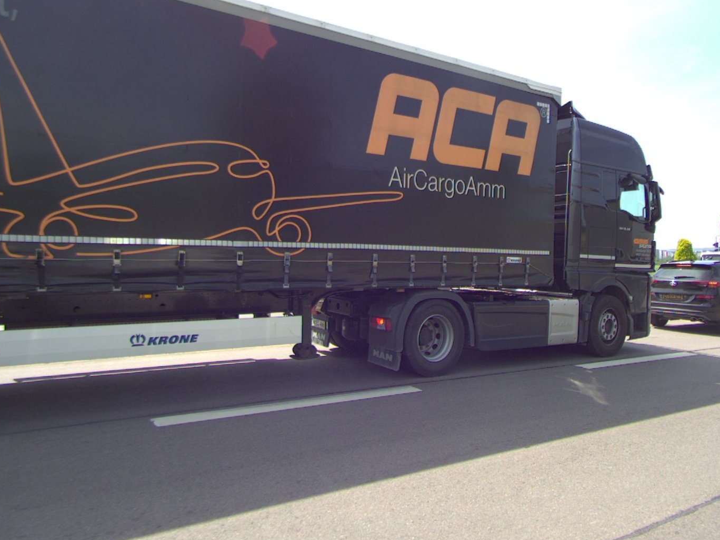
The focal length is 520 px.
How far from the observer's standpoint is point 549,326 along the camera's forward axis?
7.84 meters

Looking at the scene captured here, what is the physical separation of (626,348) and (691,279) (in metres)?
4.20

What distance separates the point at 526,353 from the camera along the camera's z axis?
26.9 feet

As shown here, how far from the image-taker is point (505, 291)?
8.88 m

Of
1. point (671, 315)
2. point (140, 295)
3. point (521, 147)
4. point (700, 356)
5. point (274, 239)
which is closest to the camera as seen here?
point (140, 295)

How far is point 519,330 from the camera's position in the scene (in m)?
7.47

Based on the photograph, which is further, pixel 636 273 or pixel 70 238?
pixel 636 273

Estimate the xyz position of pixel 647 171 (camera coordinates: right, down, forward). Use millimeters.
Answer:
(5062, -1673, 9113)

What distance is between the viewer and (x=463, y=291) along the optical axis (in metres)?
8.95

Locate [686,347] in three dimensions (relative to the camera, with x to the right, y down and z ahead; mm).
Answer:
(5795, 1324, 9255)

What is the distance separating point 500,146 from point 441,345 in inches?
108

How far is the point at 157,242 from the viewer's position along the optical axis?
4.93m

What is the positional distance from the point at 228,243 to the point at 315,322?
3.16m

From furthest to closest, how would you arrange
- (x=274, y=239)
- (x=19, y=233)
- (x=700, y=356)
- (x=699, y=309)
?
1. (x=699, y=309)
2. (x=700, y=356)
3. (x=274, y=239)
4. (x=19, y=233)

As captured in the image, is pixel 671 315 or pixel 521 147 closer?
pixel 521 147

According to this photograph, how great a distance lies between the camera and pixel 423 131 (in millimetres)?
6412

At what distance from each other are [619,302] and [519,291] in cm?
193

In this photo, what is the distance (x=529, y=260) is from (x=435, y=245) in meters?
1.75

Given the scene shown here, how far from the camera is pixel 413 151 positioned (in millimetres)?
6376

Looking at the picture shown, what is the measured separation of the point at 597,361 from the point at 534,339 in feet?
3.65

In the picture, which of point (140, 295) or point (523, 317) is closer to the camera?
point (140, 295)

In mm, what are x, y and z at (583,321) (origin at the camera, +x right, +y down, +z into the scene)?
(3539, 776, 8246)

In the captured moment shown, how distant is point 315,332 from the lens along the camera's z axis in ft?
26.4
